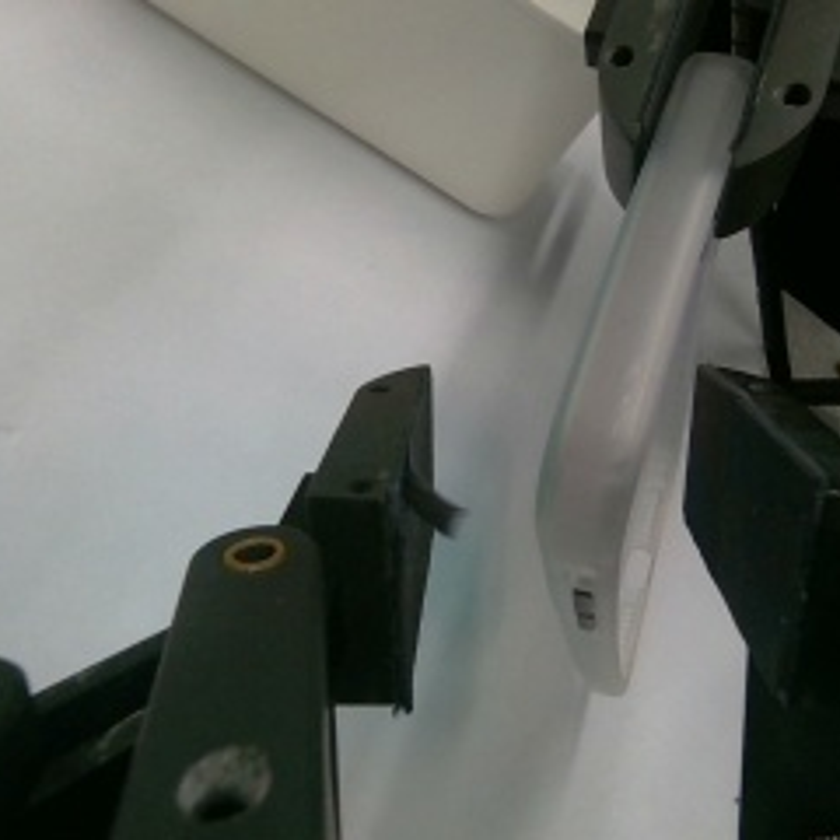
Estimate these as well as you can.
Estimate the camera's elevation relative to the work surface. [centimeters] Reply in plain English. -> It's 21.0 cm up.
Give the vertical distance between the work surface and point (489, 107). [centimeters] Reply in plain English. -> Its height is 5.1 cm.
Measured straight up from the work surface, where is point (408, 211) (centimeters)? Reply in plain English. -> It's 0.0 cm up.
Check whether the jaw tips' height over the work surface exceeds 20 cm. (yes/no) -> No.
